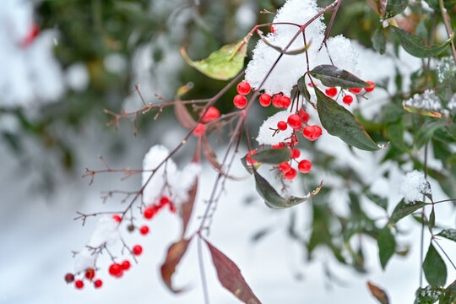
Prompt: is the green leaf at <343, 123> more distant from the lens than the red leaf at <188, 207>
(A) No
(B) Yes
Response: A

Prompt: Distance from the green leaf at <343, 123> to the red leaf at <188, 207>?
(A) 2.5 inches
(B) 4.7 inches
(C) 8.7 inches
Response: B

Prompt: In this picture, how far from the camera is the leaf at <221, 61>?
(A) 13.8 inches
(B) 24.2 inches
Response: A

Prompt: Camera distance of the spot at <323, 107>?
(A) 13.5 inches
(B) 7.5 inches
Response: A

Prompt: what is distance between the spot at <323, 107> and the leaf at <221, 61>
(A) 2.3 inches
(B) 4.6 inches
Response: A

Prompt: What is the distance between the camera and the spot at <301, 33>?
(A) 14.4 inches
(B) 26.8 inches
(C) 7.7 inches
Response: A

Prompt: what depth is the spot at <330, 78> at
(A) 13.1 inches
(B) 6.9 inches
Response: A

Prompt: Compute the depth of the spot at <395, 1> in camera coordinates.
(A) 23.3 inches
(B) 38.6 inches
(C) 14.1 inches
(D) 8.5 inches
Response: C

